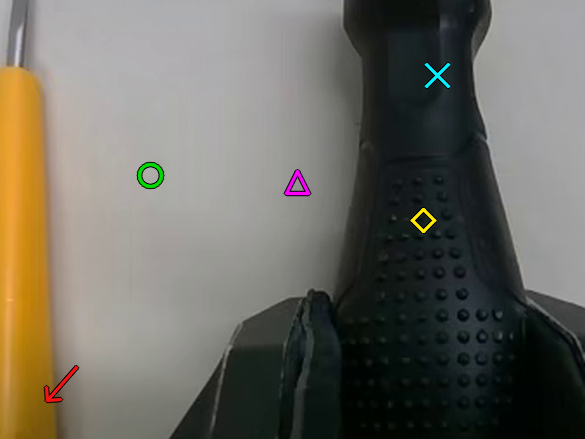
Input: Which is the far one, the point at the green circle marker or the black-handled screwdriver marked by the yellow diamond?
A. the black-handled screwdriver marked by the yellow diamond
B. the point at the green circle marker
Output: B.
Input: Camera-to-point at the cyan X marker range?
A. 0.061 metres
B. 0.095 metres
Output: B.
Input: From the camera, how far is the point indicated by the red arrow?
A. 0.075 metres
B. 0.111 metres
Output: B.
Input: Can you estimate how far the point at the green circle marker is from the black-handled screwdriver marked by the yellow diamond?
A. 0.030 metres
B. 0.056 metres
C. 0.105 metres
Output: B.
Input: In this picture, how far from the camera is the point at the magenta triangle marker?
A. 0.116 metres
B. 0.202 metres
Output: A.
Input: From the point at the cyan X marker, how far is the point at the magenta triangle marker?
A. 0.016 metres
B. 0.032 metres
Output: B.
